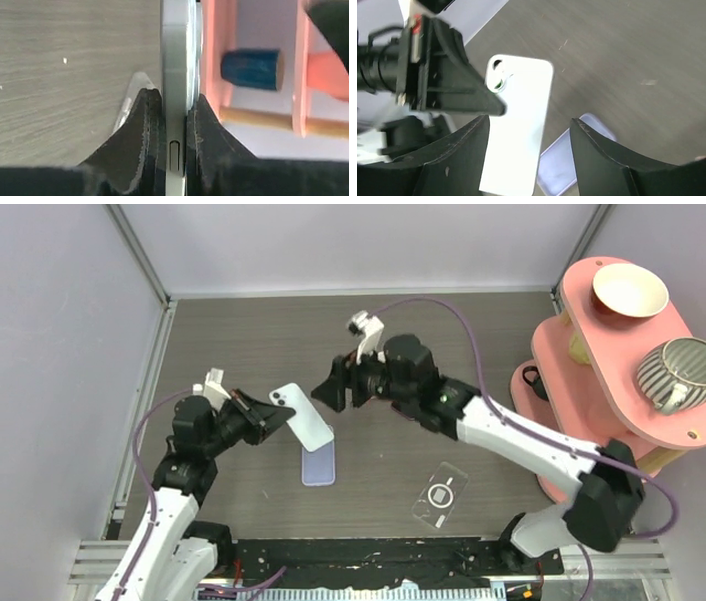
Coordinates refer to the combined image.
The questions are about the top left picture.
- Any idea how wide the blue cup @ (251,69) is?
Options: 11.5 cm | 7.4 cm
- 7.4 cm
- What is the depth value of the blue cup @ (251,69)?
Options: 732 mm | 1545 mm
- 732 mm
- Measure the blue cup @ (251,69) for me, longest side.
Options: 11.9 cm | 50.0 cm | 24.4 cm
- 11.9 cm
